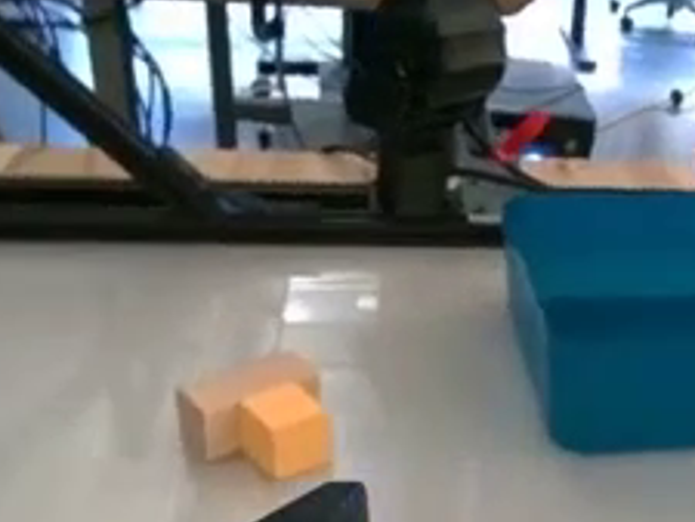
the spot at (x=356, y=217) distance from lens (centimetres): 69
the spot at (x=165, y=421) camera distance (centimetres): 51
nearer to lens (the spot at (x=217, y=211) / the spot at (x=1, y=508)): spot at (x=1, y=508)
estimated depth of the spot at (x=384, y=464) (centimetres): 47
